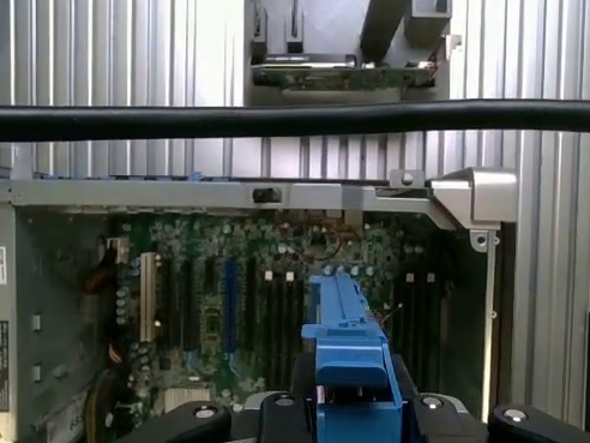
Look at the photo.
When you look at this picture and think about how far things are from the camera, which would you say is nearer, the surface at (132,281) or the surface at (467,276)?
surface at (467,276)

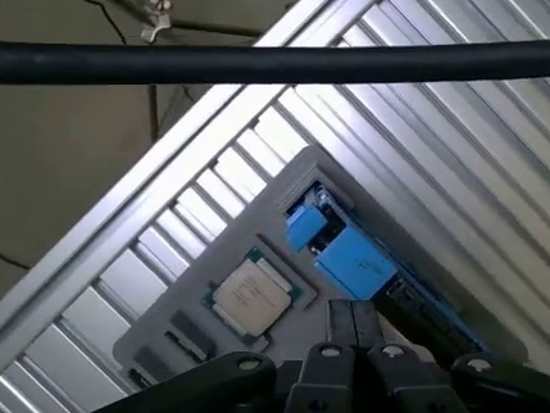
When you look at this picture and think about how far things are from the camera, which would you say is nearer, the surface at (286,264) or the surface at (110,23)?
surface at (286,264)

